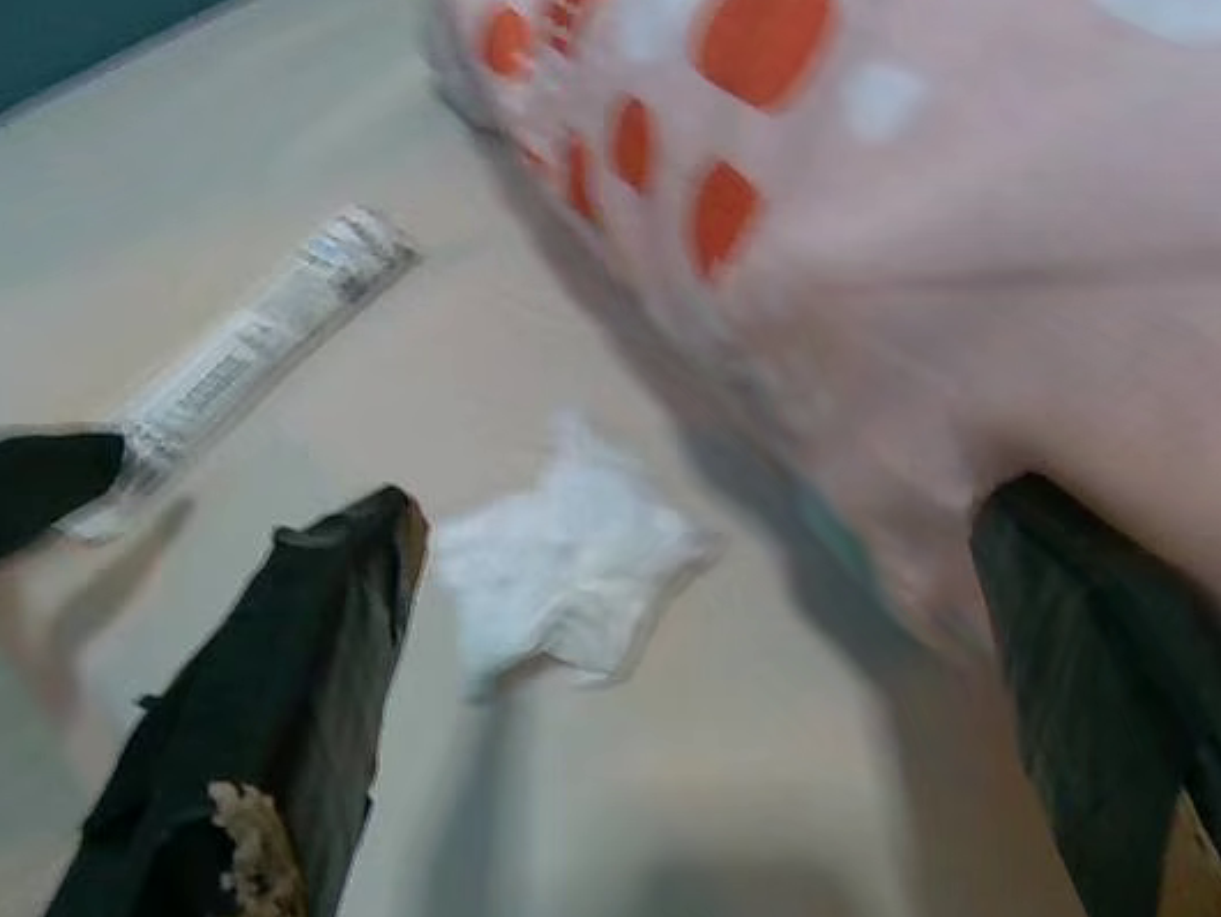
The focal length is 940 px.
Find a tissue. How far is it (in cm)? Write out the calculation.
Location: (556, 561)
Endpoints: (463, 665), (650, 484)
Size in pixels = √((650 − 463)² + (665 − 484)²) = 260 px
Actual size ≈ 5.4 cm
Depth = focal length × actual size / size in pixels = 940 × 5.4 / 260 = 19.5 cm
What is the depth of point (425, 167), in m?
0.375
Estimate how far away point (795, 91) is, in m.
0.131
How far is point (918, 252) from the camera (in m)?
0.102
